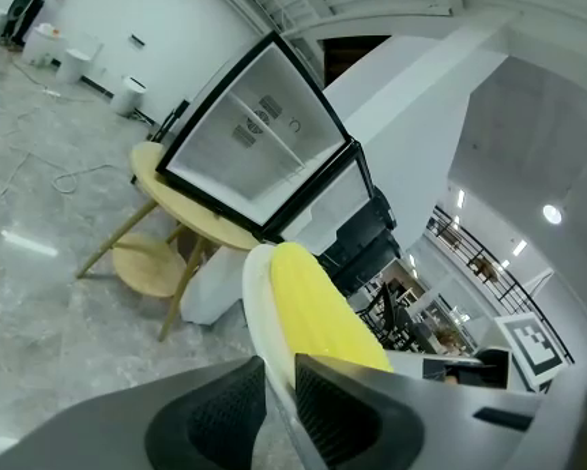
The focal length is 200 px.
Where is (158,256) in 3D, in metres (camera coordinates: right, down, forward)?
(-0.641, 0.094, 0.859)

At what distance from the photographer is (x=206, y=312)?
1.052 meters

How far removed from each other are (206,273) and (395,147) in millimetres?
1168

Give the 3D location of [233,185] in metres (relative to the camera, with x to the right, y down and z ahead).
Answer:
(-0.243, -0.205, 0.820)

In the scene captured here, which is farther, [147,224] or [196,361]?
[147,224]

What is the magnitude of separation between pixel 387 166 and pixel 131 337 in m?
1.491

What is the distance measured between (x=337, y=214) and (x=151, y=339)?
106.3 cm

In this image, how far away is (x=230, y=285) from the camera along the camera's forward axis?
39.20 inches

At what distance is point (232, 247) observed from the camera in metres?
0.579

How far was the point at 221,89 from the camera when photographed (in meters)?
0.432

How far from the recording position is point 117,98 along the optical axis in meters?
2.212

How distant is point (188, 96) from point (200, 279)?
10.720 ft

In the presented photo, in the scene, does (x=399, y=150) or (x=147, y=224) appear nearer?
(x=399, y=150)

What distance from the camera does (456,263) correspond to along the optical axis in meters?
4.959

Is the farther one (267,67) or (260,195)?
(260,195)

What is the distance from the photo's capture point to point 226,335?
1.043 meters

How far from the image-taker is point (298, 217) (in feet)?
2.422
